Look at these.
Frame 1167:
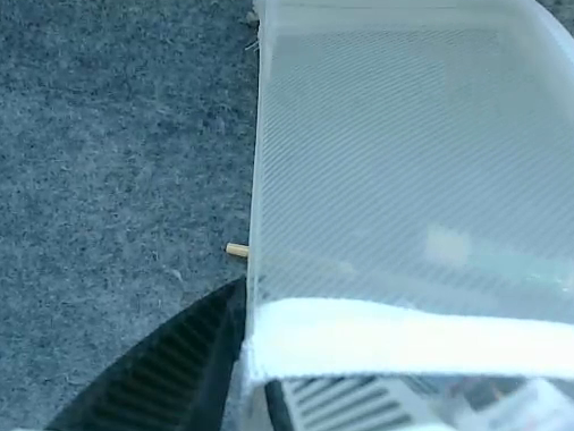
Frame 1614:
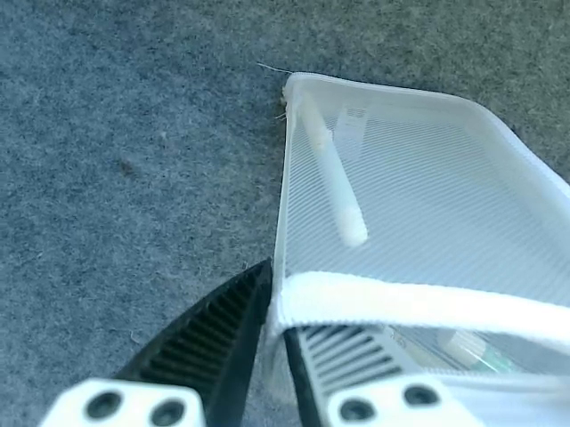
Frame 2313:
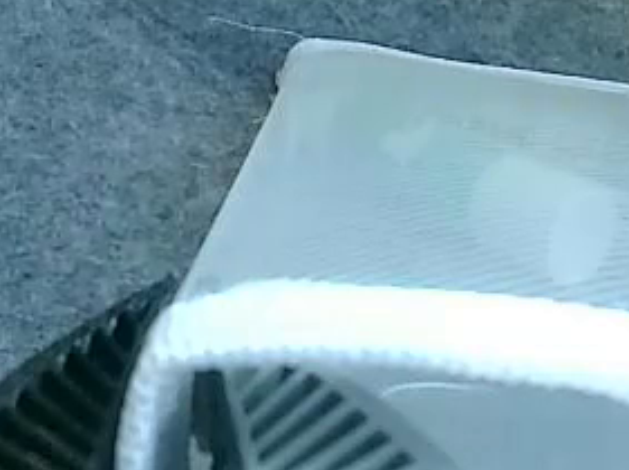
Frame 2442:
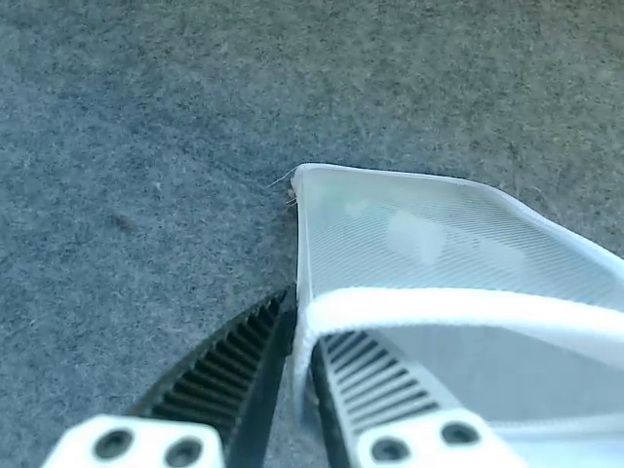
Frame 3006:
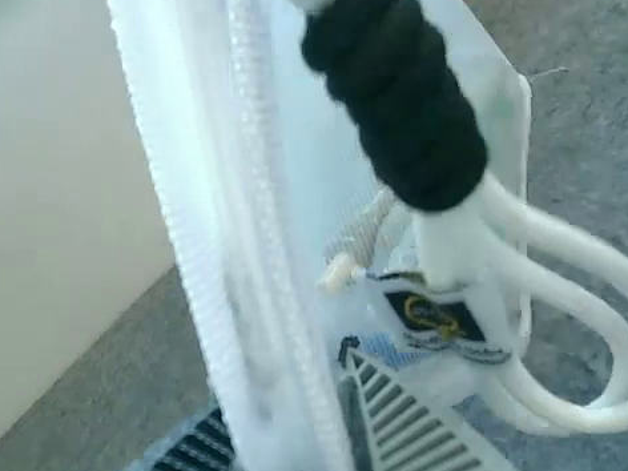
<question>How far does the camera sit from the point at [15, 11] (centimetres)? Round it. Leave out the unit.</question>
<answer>40</answer>
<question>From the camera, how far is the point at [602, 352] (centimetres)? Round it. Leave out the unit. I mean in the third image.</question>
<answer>11</answer>
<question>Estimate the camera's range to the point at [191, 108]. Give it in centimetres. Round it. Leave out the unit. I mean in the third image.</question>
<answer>27</answer>
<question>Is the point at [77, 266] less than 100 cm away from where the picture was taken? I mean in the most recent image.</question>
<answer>Yep</answer>
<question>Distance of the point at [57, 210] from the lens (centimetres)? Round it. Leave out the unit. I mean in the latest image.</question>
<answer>49</answer>
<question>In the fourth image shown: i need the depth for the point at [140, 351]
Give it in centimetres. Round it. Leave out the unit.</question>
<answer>25</answer>
